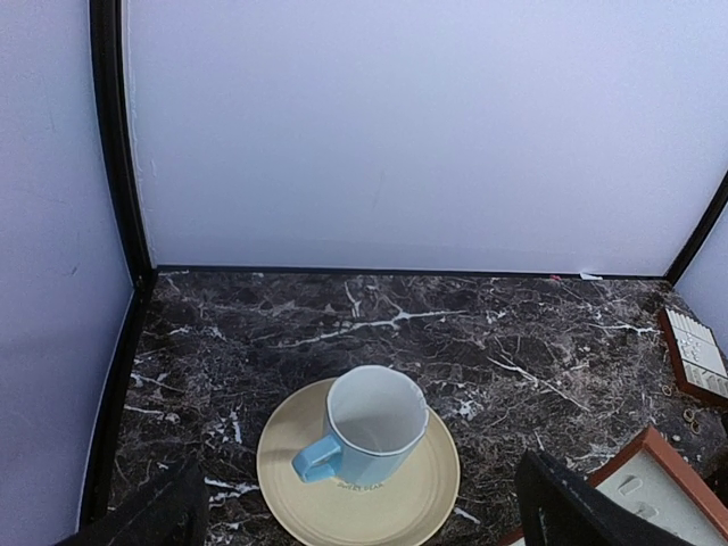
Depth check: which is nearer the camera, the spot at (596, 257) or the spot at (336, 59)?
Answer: the spot at (336, 59)
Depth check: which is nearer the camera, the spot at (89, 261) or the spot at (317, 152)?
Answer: the spot at (89, 261)
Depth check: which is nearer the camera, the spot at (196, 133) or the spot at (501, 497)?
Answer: the spot at (501, 497)
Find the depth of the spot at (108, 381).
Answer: 42.6 cm
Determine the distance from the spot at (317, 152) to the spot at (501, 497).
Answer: 46.6 cm
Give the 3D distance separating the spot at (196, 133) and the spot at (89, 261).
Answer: 20.5 cm
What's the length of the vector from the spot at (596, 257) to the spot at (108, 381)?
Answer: 88.6 cm
